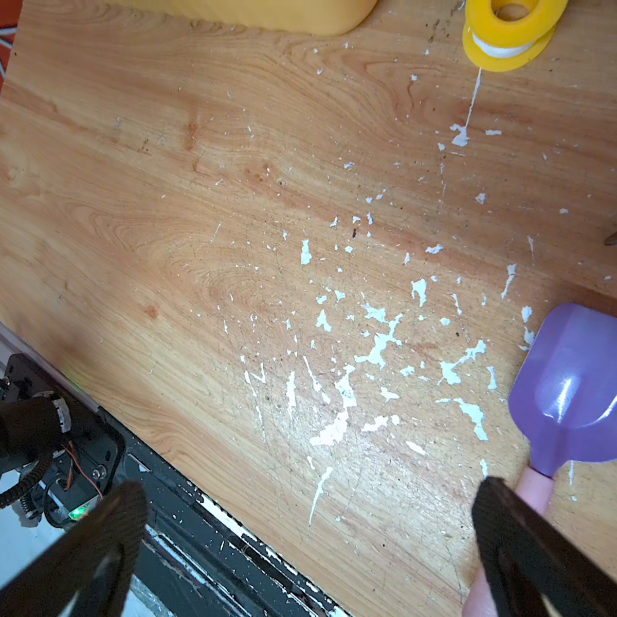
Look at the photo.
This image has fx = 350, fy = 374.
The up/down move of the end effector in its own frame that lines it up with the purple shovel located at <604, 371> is 4.1 cm down.
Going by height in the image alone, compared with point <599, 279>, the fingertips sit lower.
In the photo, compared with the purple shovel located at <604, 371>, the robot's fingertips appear lower.
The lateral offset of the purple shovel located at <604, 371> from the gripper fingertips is 17.7 cm right.
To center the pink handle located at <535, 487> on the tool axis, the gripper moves 14.1 cm right and 10.7 cm down.
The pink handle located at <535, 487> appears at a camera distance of 21.8 cm.
